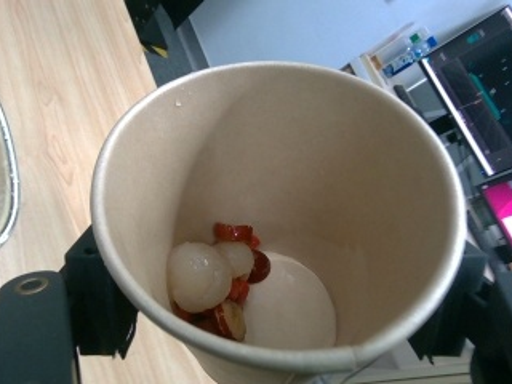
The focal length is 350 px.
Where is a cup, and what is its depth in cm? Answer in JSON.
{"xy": [277, 148], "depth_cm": 11.9}
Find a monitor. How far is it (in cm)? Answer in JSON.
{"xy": [498, 84], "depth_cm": 142.0}
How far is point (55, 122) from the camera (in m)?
0.389
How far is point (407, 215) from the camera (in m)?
0.083
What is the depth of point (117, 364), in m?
0.324
